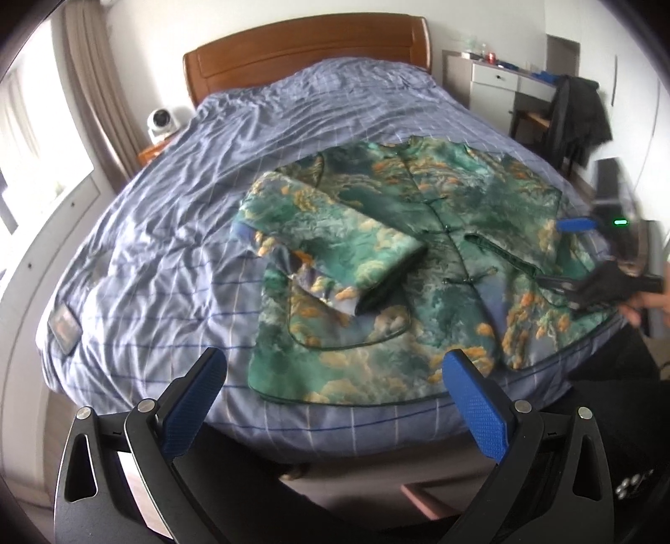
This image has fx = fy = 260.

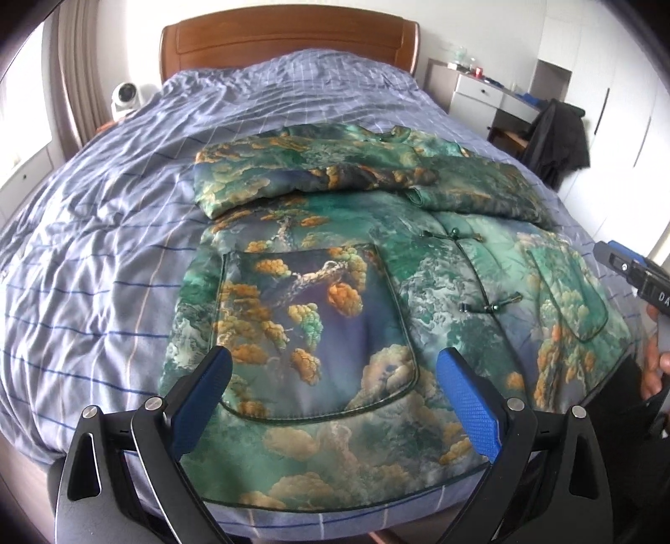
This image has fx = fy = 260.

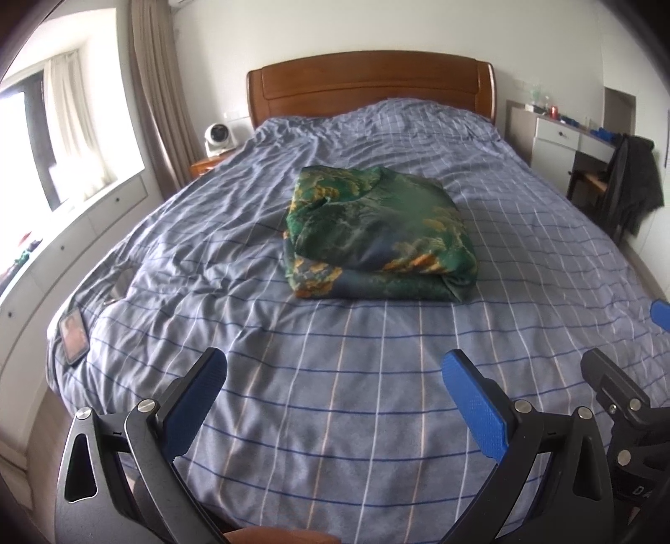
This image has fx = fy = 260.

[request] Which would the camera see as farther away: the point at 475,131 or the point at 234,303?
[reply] The point at 475,131 is further.
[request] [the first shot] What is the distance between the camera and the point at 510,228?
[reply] About 0.32 m.
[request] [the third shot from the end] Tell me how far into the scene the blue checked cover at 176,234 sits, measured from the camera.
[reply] The blue checked cover at 176,234 sits about 0.49 m away.
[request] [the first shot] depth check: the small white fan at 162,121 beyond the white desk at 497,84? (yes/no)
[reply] Yes
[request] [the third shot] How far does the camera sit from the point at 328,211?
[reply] I'd estimate 0.31 m.
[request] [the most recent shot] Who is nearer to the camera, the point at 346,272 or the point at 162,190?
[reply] The point at 346,272 is nearer.
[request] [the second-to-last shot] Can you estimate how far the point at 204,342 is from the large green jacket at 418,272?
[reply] 0.18 m
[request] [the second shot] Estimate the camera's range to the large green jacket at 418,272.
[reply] Looks like 0.21 m.
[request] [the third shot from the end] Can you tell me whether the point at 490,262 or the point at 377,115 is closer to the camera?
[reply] The point at 490,262.
